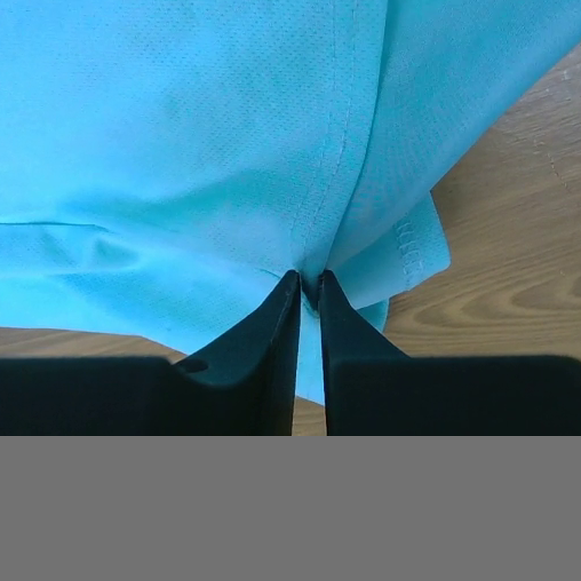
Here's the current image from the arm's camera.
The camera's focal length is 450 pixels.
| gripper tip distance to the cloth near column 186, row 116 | 2.6 inches |
